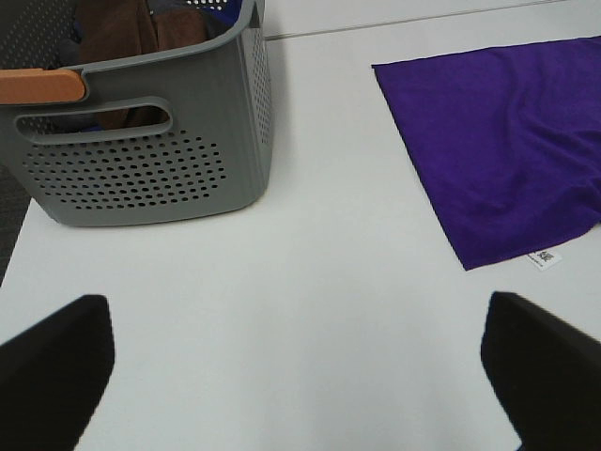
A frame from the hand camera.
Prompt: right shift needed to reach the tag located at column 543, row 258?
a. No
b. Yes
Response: b

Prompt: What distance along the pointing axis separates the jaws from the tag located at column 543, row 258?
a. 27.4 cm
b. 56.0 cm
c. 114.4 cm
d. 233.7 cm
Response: a

